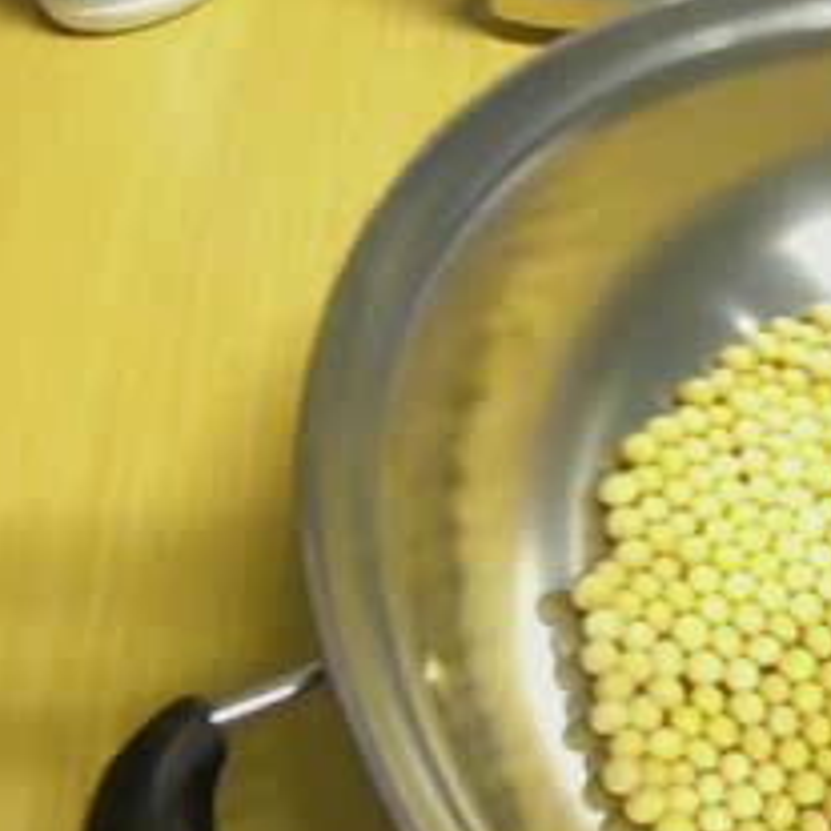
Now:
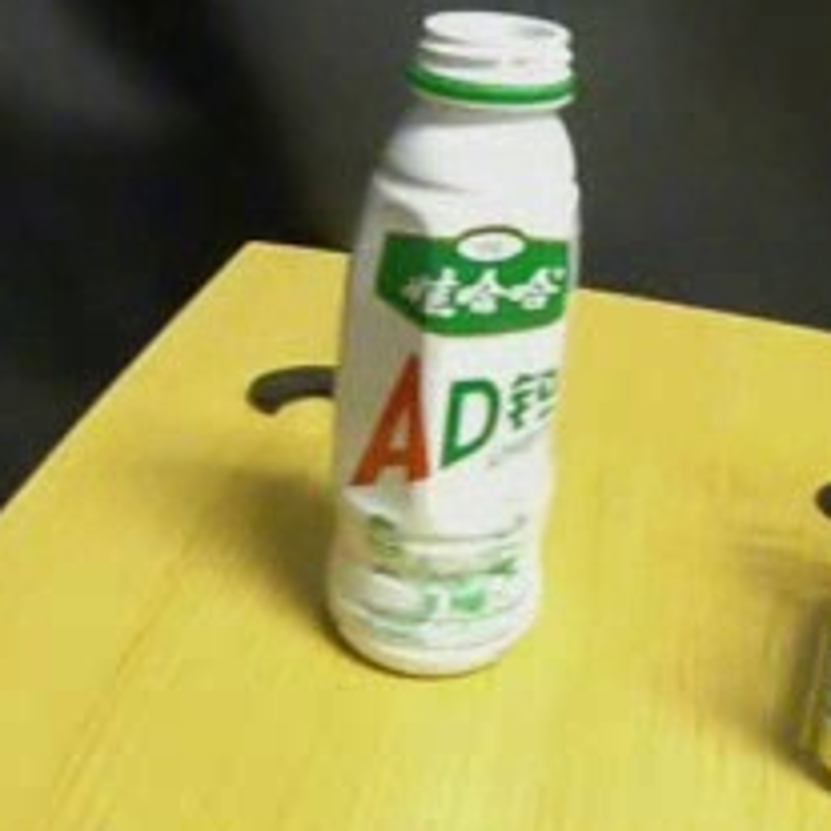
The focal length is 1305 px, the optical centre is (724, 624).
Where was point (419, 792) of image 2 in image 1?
[123, 107]
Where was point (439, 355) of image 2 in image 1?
out of view
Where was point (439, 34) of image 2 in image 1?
out of view
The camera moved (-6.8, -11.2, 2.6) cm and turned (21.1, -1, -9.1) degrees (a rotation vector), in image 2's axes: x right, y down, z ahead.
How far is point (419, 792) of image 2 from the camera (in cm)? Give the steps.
In image 1: (123, 107)
Lens distortion: too large to triangulate
Depth: about 32.7 cm
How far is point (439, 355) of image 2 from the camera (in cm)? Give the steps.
In image 1: out of view, so can't triangulate
Depth: about 29.6 cm
